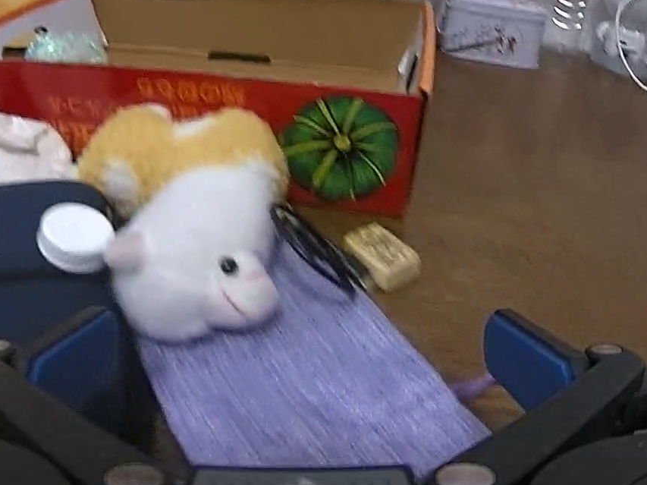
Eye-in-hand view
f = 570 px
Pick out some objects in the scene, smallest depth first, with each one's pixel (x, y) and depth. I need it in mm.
1. purple cloth: [329, 381], 196 mm
2. plush cat toy: [190, 259], 197 mm
3. white round cap: [74, 237], 202 mm
4. yellow soap bar: [391, 263], 247 mm
5. black eyeglasses: [323, 256], 249 mm

